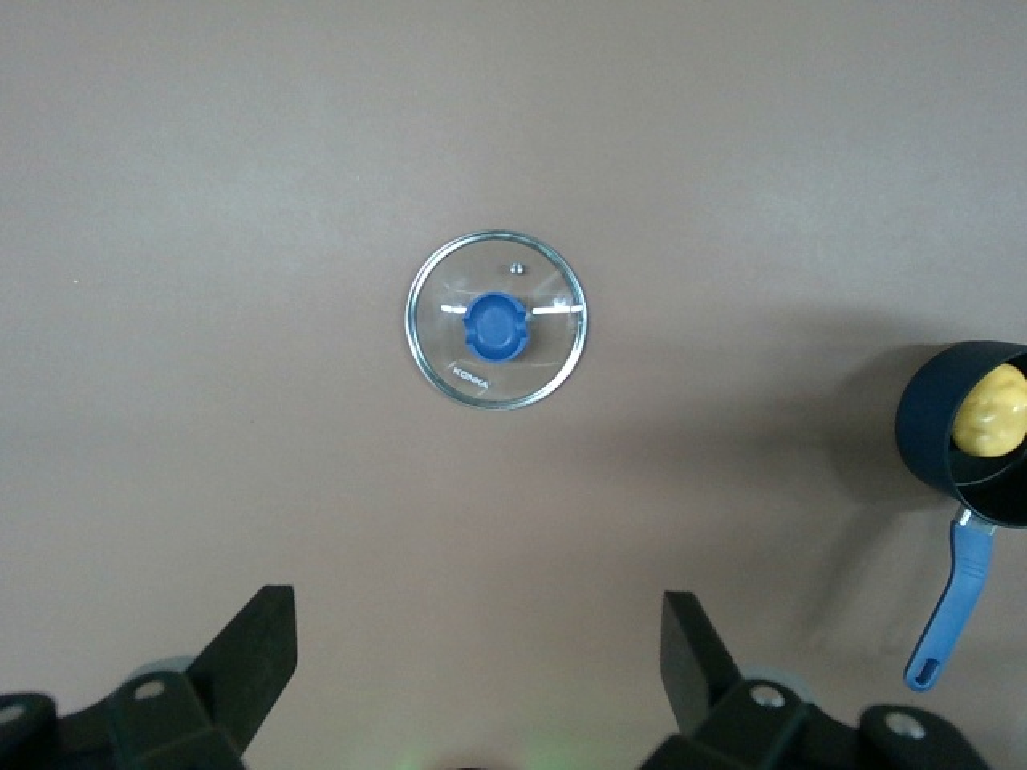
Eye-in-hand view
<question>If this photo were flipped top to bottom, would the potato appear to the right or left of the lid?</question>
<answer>right</answer>
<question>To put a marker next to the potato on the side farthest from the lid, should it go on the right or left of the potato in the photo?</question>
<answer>right</answer>
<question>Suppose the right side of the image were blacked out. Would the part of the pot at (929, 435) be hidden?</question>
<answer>yes</answer>
